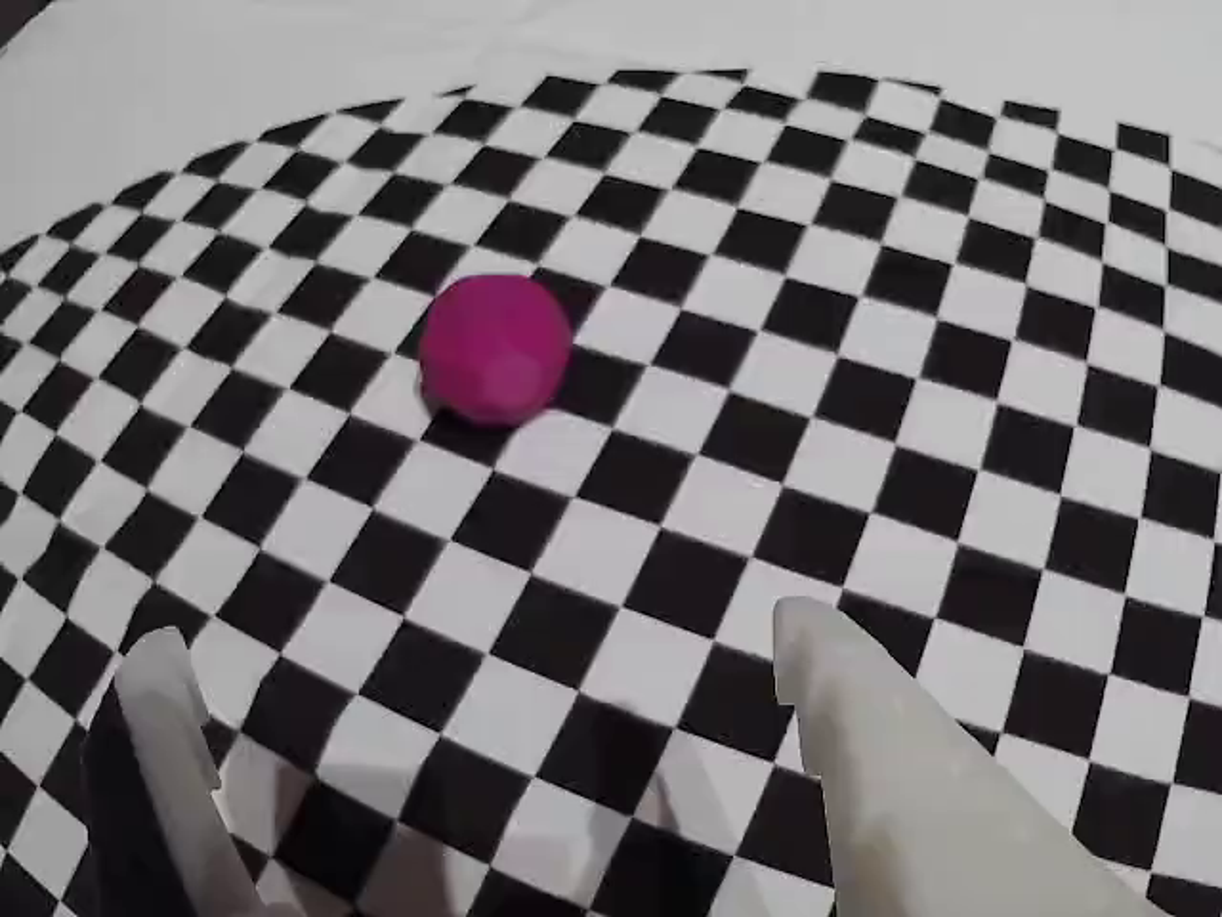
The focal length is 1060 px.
Query: Left or right: in which direction does the checkered cloth seen at (898, 367) need to move to be horizontally centred, with the camera kept still?
Result: Left
Query: Which side is the checkered cloth seen at (898, 367) on compared to the pink ball in the image, right or left?
Result: Right
Query: I need to know whether the pink ball is narrow enough for fingers that open to 7.4 centimeters. Is it? True or false?
Result: True
